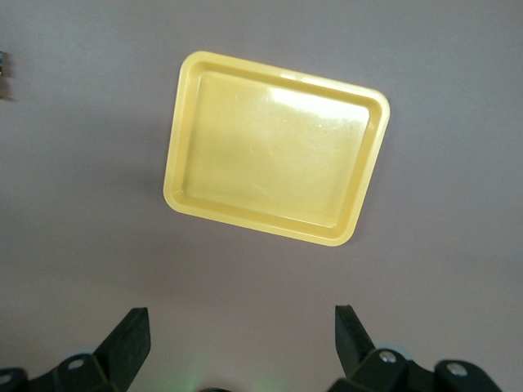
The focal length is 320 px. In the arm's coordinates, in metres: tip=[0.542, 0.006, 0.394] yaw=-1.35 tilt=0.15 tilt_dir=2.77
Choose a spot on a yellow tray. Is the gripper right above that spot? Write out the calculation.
Yellow tray: at (274, 146)
Going straight down, the gripper lands at: (273, 177)
Offset right in the picture ≈ 0.002 m
Offset up in the picture ≈ 0.054 m
Picture right, in the arm's axes = (cos(yaw), sin(yaw)) = (cos(-1.35), sin(-1.35)) = (0.219, -0.976)
Picture up, in the arm's axes = (-sin(yaw), cos(yaw)) = (0.976, 0.219)
Move = offset right · picture right + offset up · picture up = 0.002 · (0.219, -0.976) + 0.054 · (0.976, 0.219) = (0.053, 0.010) m
Target = tip + move = (0.542, 0.006) + (0.053, 0.010) = (0.595, 0.016) m
Length of the move = √(0.053² + 0.010²) = 0.054 m
Lined up (within 0.02 m)? 0.054 ≥ 0.02, so no
